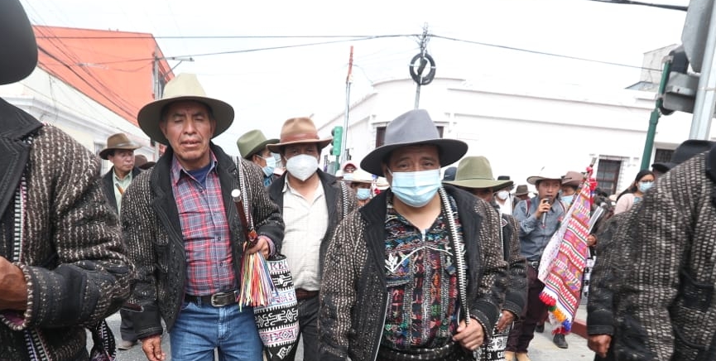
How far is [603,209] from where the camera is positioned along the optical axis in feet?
18.1

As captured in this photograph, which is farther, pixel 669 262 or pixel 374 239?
pixel 374 239

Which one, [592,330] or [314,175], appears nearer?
[592,330]

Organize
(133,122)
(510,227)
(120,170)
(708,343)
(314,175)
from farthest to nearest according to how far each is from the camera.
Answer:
(133,122) → (120,170) → (314,175) → (510,227) → (708,343)

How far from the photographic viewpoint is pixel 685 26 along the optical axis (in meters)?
4.77

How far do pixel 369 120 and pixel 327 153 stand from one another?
7796 mm

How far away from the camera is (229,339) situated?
7.63ft

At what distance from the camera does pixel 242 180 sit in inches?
98.0

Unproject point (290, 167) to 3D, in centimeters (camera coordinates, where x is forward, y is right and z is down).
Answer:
(338, -52, -9)

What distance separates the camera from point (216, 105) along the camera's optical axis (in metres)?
2.45

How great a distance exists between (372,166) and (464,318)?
0.91m

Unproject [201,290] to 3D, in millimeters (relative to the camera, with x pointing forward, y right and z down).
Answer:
(2259, -825, 573)

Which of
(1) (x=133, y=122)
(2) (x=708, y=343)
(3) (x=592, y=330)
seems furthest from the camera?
(1) (x=133, y=122)

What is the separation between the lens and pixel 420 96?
15.7 meters

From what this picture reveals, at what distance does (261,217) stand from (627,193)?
4857 mm

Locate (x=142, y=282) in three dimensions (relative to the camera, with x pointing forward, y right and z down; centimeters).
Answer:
(221, -112, 53)

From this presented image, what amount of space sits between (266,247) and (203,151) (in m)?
0.62

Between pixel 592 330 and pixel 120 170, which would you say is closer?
pixel 592 330

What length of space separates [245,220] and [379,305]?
2.71 ft

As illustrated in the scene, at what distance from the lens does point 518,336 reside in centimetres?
468

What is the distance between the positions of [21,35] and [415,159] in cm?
161

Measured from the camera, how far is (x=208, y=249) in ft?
7.54

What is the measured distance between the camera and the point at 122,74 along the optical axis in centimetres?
2783
